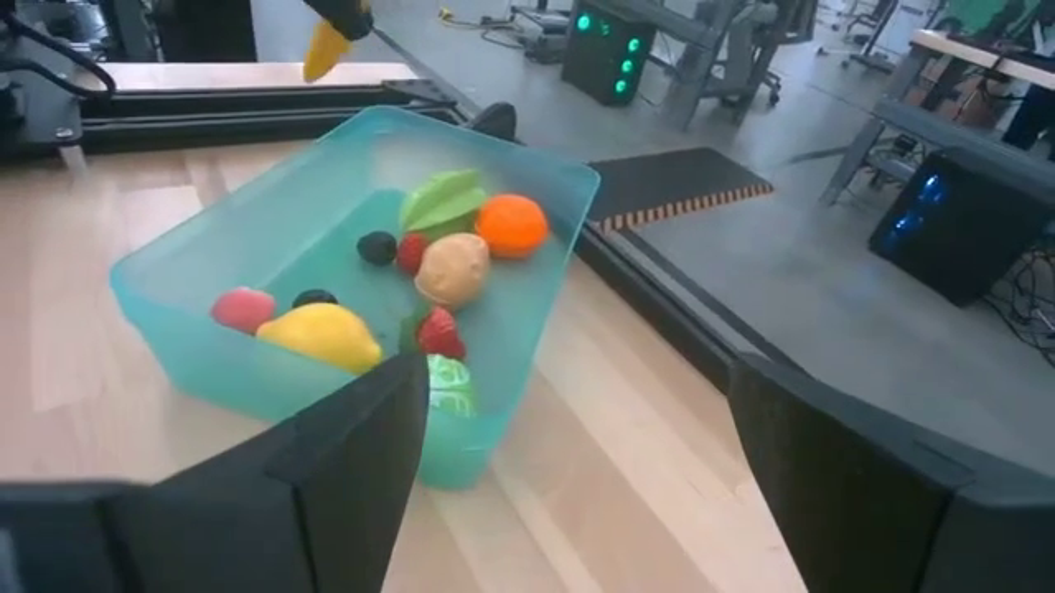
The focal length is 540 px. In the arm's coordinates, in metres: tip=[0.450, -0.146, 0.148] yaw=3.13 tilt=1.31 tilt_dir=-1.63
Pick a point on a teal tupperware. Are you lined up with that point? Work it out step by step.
Teal tupperware: pixel (269, 239)
Spot straight below the gripper: below the image
Error right in the image ≈ -0.149 m
Error up in the image ≈ 0.205 m
Image right, in the arm's axes = (cos(yaw), sin(yaw)) = (cos(3.13), sin(3.13)) = (-1.000, 0.012)
Image up, in the arm's axes = (-sin(yaw), cos(yaw)) = (-0.012, -1.000)
Move = error right × image right + error up × image up = -0.149 × (-1.000, 0.012) + 0.205 × (-0.012, -1.000) = (0.147, -0.207) m
New position = tip + move = (0.450, -0.146) + (0.147, -0.207) = (0.597, -0.353) m
Length of the move = √(0.147² + (-0.207)²) = 0.254 m
Lined up (within 0.02 m)? 0.254 ≥ 0.02, so no
